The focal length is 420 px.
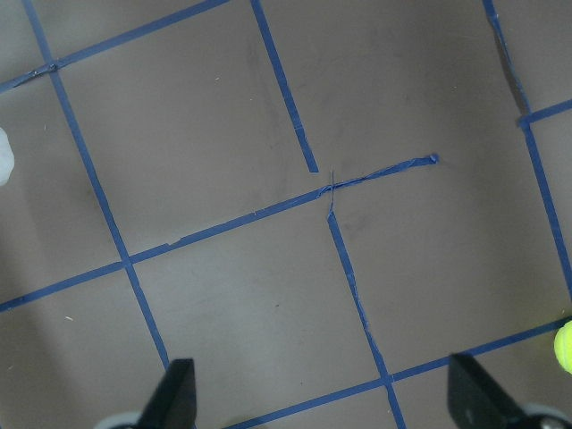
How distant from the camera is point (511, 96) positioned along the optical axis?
45.6 centimetres

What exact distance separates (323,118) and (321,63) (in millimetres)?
59

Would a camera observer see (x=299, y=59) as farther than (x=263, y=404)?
No

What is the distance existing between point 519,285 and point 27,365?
601mm

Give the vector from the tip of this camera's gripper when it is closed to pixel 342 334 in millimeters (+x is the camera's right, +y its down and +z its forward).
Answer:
(54, 83, 332)

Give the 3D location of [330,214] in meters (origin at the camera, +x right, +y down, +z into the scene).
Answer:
(0.049, -0.001, 0.477)

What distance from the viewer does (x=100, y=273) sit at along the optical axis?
0.493 m

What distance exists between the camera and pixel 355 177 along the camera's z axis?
471mm

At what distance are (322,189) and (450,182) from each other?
0.476 feet

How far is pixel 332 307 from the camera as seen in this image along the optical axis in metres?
0.489

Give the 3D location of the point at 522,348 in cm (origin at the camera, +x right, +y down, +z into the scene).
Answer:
(27.7, 15.6, 48.7)

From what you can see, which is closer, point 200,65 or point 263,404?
point 200,65

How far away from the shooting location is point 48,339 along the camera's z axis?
505mm

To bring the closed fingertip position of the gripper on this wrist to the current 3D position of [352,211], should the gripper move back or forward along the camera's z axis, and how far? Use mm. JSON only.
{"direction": "forward", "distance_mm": 315}

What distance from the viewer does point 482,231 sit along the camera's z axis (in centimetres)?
47.4

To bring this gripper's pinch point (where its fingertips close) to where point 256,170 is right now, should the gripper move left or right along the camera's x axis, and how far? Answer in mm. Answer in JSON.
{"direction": "left", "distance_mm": 48}

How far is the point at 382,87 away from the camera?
0.459 meters

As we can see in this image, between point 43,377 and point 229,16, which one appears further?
point 43,377

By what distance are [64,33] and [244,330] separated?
0.396m

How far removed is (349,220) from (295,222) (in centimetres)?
6.3

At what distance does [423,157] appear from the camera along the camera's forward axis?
46.6 centimetres

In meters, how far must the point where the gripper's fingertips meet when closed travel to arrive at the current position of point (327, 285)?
0.329

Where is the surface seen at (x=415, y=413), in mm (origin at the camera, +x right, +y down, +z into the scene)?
(155, 239, 501)

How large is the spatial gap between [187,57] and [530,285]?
47.0 cm

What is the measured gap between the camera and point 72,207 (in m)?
0.485
